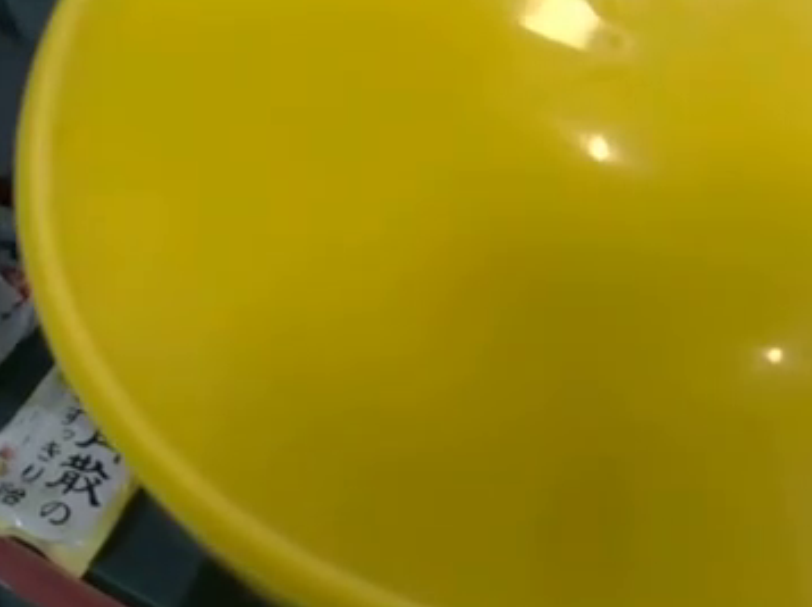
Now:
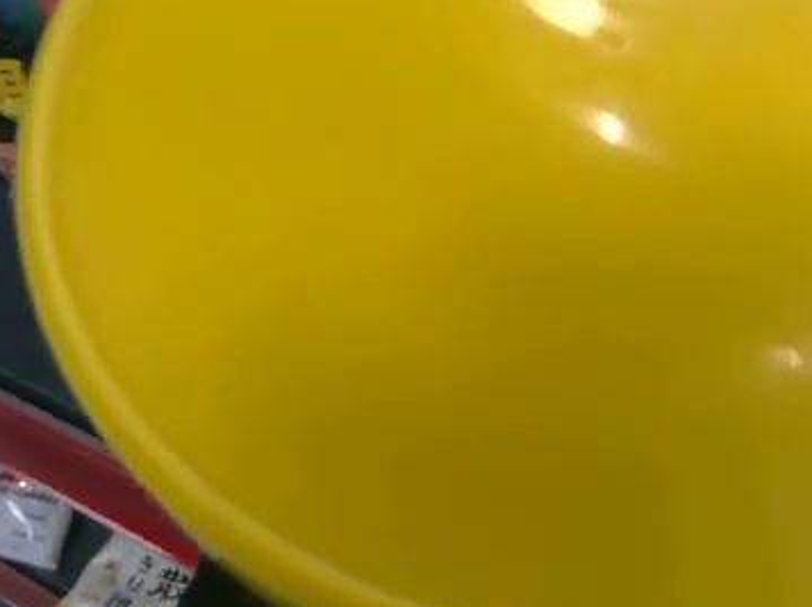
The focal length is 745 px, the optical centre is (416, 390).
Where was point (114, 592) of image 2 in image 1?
[3, 483]
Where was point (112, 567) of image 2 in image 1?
[5, 454]
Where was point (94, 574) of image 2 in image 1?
out of view
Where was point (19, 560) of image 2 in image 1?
out of view
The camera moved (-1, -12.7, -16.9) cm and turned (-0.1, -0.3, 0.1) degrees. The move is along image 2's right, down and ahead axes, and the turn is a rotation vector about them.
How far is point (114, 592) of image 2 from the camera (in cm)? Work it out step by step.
In image 1: (3, 483)
Lens distortion: small
Corrected for the turn = (3, 483) rotated by (0.1, 0.3, -0.1) degrees = (8, 482)
Disparity in y = 482 - 592 = -110 px
Pixels from centre = 482 - 390 = 92 px
Depth = (focal length × move down - pixels from centre × move ahead) / disparity = (745 × (-12.7) - 92 × (-16.9)) / (-110) = (-9461.5 - (-1554.8)) / (-110) = -7906.7 / (-110) = 71.9 cm
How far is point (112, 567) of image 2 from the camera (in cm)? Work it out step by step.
In image 1: (5, 454)
Lens distortion: small
Corrected for the turn = (5, 454) rotated by (0.1, 0.3, -0.1) degrees = (10, 453)
Disparity in y = 453 - 567 = -114 px
Pixels from centre = 453 - 390 = 63 px
Depth = (focal length × move down - pixels from centre × move ahead) / disparity = (745 × (-12.7) - 63 × (-16.9)) / (-114) = (-9461.5 - (-1064.7)) / (-114) = -8396.8 / (-114) = 73.7 cm
